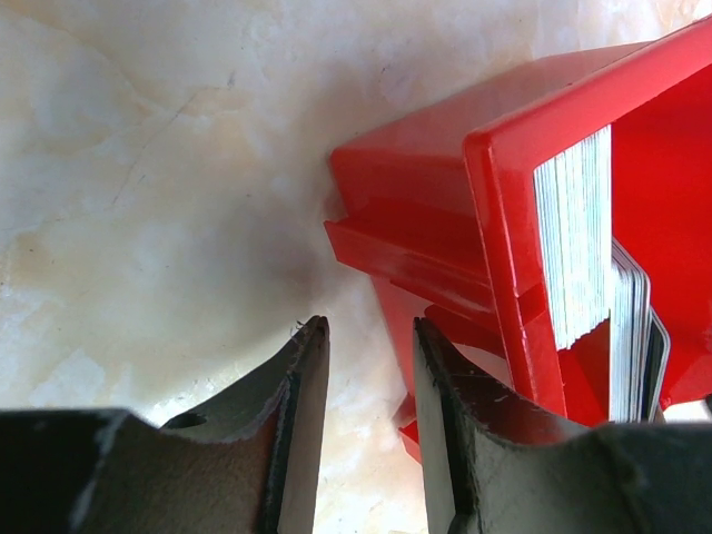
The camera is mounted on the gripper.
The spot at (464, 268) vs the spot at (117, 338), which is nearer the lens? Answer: The spot at (464, 268)
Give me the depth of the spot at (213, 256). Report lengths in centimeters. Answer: ~13.9 centimetres
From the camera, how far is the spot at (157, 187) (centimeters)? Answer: ~12.8 centimetres
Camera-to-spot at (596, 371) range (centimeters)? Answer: ~13.7 centimetres
